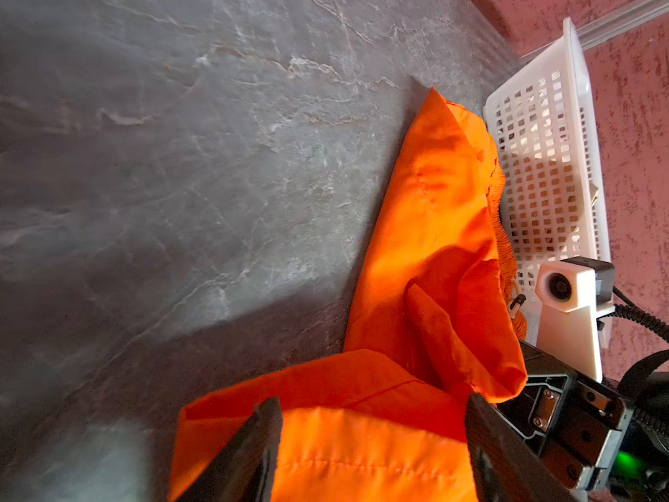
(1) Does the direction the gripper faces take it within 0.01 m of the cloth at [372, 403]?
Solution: nope
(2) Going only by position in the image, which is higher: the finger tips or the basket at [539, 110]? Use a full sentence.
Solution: In the image, the basket at [539, 110] appears higher than the finger tips.
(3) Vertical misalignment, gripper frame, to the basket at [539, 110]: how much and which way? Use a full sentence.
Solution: The gripper's vertical error to the basket, expressed in its own frame, is 0.075 m up.
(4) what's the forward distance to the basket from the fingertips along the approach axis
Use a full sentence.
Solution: Measured along the approach axis, the fingertips are short of the basket by 0.290 m.
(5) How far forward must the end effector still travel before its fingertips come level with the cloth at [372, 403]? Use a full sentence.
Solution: Along where the gripper points, the separation between its tips and the cloth at [372, 403] is 0.026 m.
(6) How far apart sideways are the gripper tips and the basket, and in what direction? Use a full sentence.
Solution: Taken left-right from the claw, the basket is located 0.194 m to the right.
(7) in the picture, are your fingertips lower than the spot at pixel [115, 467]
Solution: Nope.
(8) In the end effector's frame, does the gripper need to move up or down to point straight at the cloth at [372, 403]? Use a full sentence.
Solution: For pointing at the cloth at [372, 403], the required vertical shift in the gripper frame is down.
